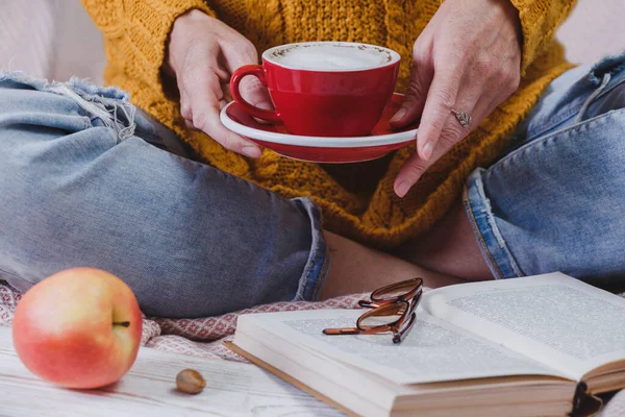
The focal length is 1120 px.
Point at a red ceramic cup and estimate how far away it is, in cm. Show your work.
Pixel: (324, 88)
Edge pixels: (230, 90), (393, 86)
Apparent size = √((393 - 230)² + (90 - 86)²) = 163 px
Real size ≈ 11.6 cm
Depth = focal length × real size / apparent size = 1120 × 11.6 / 163 = 79.7 cm
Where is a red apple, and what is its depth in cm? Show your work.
Pixel: (78, 328)
Edge pixels: (13, 335), (141, 322)
Apparent size = √((141 - 13)² + (335 - 322)²) = 129 px
Real size ≈ 7.7 cm
Depth = focal length × real size / apparent size = 1120 × 7.7 / 129 = 66.9 cm
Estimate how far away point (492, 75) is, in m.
0.882
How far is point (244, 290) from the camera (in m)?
0.940
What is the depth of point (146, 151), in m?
0.923
